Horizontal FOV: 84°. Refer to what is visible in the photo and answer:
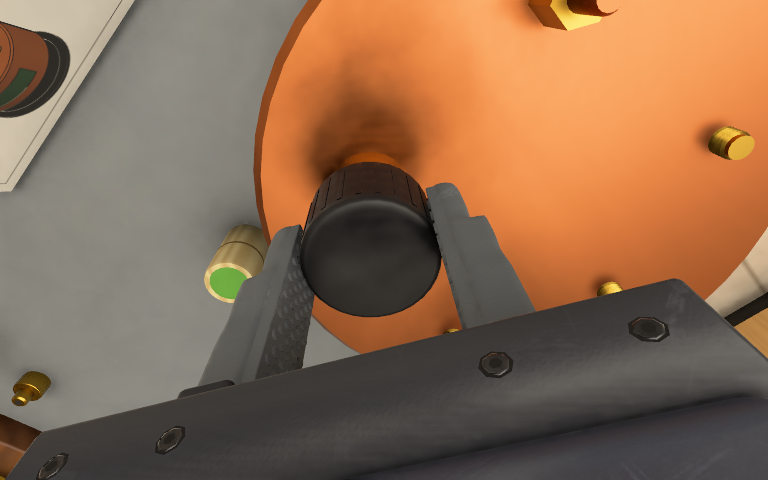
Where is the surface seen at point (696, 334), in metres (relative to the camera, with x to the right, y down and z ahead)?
(0.040, 0.012, 0.055)

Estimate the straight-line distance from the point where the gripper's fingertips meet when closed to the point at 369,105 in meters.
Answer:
0.051

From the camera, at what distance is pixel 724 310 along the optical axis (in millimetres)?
1429

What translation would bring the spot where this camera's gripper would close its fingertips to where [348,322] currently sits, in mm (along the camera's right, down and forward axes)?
(-13, 47, 68)

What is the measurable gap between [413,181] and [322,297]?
5.2cm

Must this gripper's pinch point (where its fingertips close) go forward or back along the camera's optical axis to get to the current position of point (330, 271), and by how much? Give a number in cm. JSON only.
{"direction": "back", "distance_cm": 1.8}

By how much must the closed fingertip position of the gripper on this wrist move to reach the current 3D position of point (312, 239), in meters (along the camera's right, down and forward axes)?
(-0.017, 0.004, -0.024)

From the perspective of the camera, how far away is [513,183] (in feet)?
0.615

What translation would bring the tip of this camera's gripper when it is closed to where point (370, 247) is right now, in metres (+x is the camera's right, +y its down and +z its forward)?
(0.001, 0.006, -0.022)

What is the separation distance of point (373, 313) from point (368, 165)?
5.2 cm

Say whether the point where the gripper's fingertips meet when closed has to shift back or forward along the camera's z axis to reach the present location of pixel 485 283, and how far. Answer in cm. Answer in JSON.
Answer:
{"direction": "back", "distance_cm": 6.1}

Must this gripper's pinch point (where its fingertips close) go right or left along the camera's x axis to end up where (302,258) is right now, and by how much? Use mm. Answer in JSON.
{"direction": "left", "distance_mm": 21}

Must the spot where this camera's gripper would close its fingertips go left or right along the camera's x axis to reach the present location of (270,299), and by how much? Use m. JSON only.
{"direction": "left", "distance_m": 0.026}

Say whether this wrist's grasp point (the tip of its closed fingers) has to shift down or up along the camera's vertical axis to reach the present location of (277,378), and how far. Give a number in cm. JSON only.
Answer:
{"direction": "down", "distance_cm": 2.7}

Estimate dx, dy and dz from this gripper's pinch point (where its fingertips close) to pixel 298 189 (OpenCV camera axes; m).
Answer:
(-0.032, -0.018, 0.030)

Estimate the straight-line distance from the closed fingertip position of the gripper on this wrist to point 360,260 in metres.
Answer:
0.022

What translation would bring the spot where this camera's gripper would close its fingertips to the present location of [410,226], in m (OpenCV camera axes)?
(0.013, 0.000, -0.025)

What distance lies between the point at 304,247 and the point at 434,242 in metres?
0.041

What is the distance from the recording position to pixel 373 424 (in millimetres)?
57

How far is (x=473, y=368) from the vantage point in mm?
60
